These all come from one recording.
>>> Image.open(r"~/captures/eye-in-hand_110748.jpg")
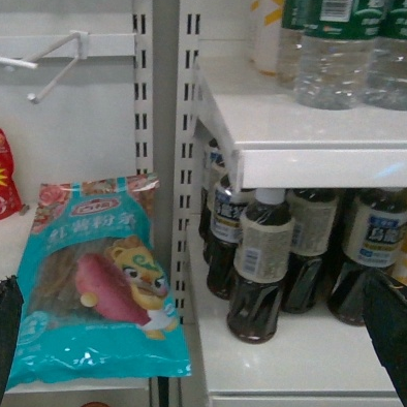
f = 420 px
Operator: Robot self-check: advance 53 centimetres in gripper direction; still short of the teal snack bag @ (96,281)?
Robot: no
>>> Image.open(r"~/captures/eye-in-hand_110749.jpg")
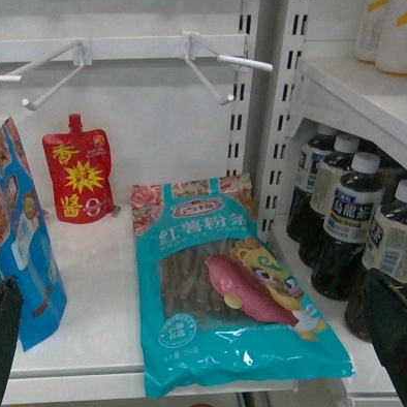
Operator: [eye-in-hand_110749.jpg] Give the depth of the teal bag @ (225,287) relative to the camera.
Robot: 47.0 centimetres
